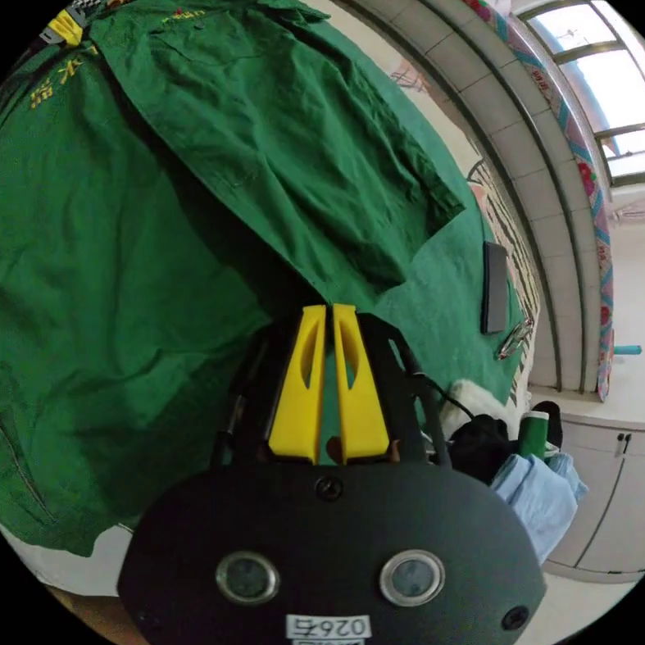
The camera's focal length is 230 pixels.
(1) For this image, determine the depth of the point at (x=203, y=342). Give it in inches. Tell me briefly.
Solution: Its depth is about 7.2 in.
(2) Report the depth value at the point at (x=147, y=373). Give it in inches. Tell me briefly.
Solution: Around 6.2 in.
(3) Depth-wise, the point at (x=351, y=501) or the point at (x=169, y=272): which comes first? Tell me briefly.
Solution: The point at (x=351, y=501) is nearer the lens.
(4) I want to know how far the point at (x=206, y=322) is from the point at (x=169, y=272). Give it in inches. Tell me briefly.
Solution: That's roughly 2.1 in.
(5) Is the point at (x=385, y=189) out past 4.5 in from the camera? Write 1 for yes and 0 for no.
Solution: 1
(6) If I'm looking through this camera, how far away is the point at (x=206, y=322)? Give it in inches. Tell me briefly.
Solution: I'd say 7.2 in.
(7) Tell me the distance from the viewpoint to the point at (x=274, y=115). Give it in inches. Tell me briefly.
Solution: The point at (x=274, y=115) sits about 7.1 in away.
